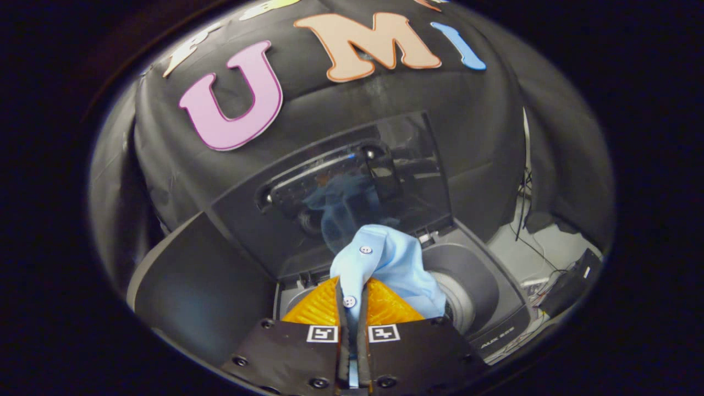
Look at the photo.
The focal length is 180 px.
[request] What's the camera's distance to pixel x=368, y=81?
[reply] 354mm
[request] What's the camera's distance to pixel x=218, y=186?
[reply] 377mm
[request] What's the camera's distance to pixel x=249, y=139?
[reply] 357mm
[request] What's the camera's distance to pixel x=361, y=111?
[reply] 387mm
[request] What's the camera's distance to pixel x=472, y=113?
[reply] 422mm
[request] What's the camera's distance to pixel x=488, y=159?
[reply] 510mm
